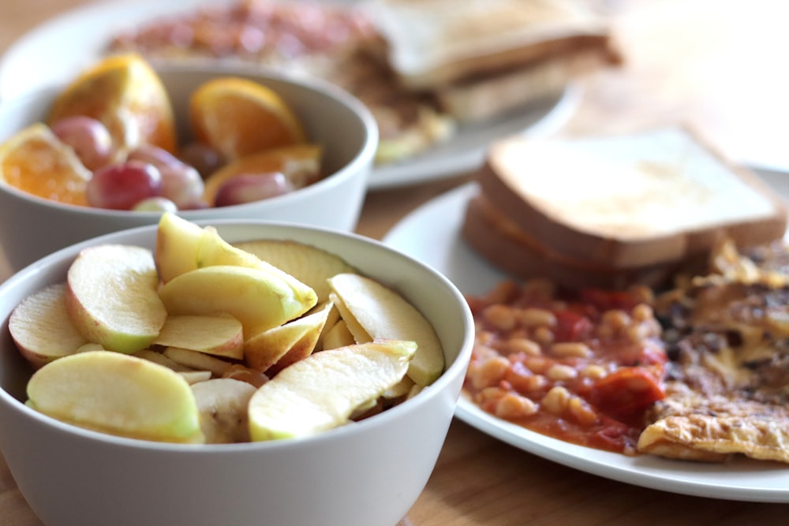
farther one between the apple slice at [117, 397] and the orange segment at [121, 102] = The orange segment.
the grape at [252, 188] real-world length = 28 mm.
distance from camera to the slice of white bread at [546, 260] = 603 mm.
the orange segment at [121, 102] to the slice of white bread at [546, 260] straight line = 191 mm.
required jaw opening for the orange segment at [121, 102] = 45 mm.
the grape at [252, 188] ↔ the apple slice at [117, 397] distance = 136 mm.
